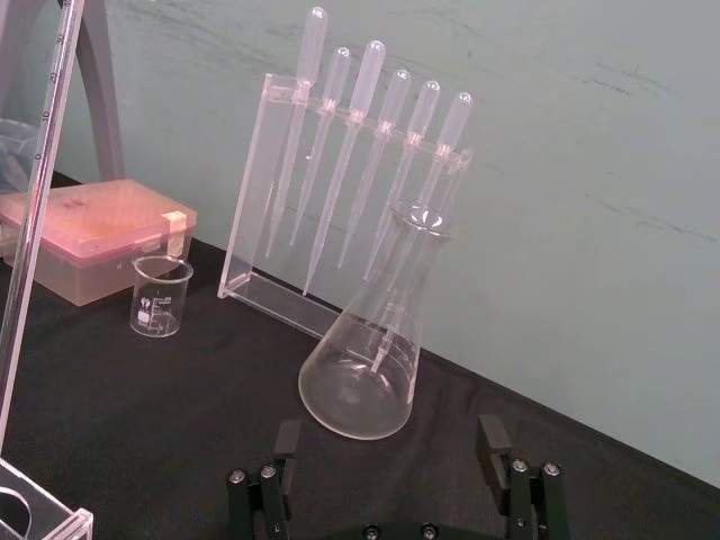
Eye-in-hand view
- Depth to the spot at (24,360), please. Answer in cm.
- about 26.9 cm
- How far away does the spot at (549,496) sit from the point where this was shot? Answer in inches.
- about 5.5 in
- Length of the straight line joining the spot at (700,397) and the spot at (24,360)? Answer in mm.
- about 751 mm
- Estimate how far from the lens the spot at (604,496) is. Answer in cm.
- about 32.9 cm
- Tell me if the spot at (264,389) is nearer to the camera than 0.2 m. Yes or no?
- no
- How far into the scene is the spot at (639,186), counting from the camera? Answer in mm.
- about 545 mm
